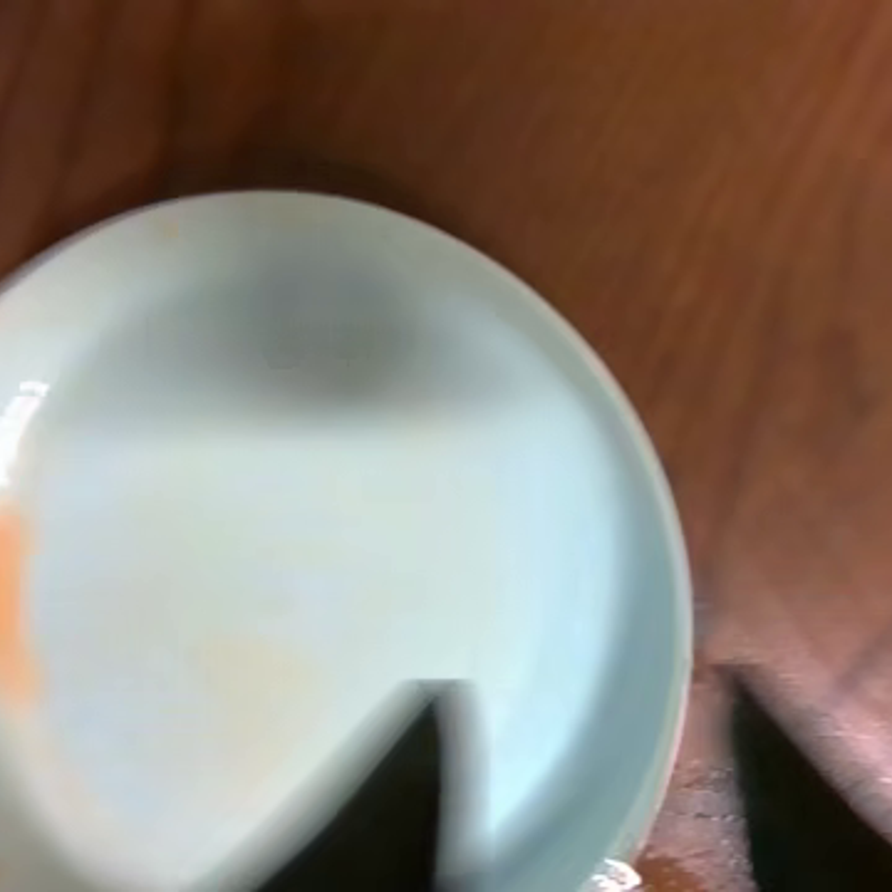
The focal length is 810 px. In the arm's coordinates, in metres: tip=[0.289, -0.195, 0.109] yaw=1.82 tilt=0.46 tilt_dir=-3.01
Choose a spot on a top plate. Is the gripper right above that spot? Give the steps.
Top plate: at (253, 496)
Where the gripper would land: (543, 587)
Gap right in the picture ~ -0.076 m
Gap up in the picture ~ 0.023 m
Picture right, in the arm's axes = (cos(yaw), sin(yaw)) = (cos(1.82), sin(1.82)) = (-0.247, 0.969)
Picture up, in the arm's axes = (-sin(yaw), cos(yaw)) = (-0.969, -0.247)
Move = gap right * picture right + gap up * picture up = -0.076 * (-0.247, 0.969) + 0.023 * (-0.969, -0.247) = (-0.004, -0.079) m
New position = tip + move = (0.289, -0.195) + (-0.004, -0.079) = (0.285, -0.274) m
Length of the move = sqrt((-0.004)**2 + (-0.079)**2) = 0.079 m
Lined up (within 0.02 m)? 0.079 >= 0.02, so no
